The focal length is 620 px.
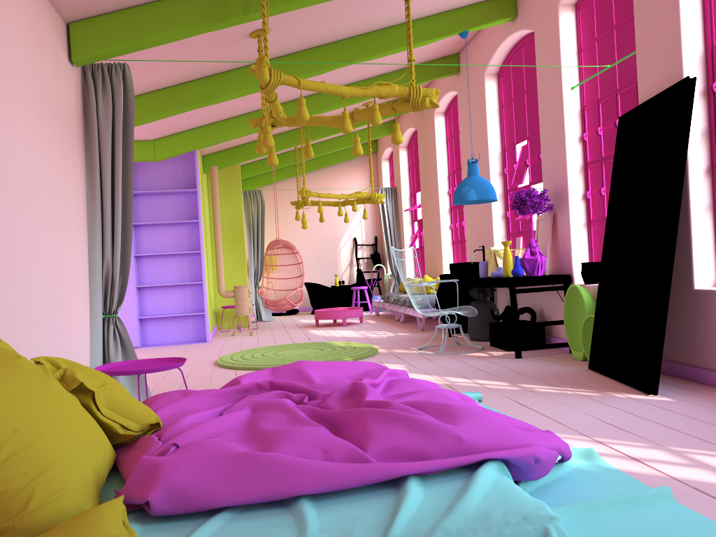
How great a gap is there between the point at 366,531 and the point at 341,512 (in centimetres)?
14

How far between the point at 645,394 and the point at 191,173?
740cm

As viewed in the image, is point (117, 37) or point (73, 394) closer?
point (73, 394)

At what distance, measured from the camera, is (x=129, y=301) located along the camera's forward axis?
9227 millimetres

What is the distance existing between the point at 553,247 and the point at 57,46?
5.05 metres

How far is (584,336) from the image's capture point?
18.8ft

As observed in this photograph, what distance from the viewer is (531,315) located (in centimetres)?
709

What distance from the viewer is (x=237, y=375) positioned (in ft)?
20.4

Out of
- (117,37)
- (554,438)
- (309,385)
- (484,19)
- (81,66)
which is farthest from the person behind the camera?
(484,19)

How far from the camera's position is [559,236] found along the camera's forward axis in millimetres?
6632

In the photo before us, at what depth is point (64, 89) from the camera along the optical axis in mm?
4407

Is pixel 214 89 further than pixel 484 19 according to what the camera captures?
No

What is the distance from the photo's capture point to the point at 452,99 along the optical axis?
10292 millimetres

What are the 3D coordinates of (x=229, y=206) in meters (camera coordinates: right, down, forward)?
(-2.41, -1.30, 11.64)

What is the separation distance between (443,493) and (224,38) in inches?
195

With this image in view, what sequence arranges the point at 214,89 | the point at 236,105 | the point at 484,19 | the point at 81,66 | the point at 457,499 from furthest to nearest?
the point at 236,105, the point at 484,19, the point at 214,89, the point at 81,66, the point at 457,499

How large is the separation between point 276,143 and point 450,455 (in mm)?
9162

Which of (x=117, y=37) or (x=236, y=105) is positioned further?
(x=236, y=105)

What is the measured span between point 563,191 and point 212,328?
647 cm

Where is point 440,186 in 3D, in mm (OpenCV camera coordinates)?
(1417, -1541, 10695)

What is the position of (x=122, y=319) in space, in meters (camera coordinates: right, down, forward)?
(-3.50, 0.66, 9.21)

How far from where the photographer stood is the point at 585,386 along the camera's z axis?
4.77 meters

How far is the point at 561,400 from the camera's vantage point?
14.3ft
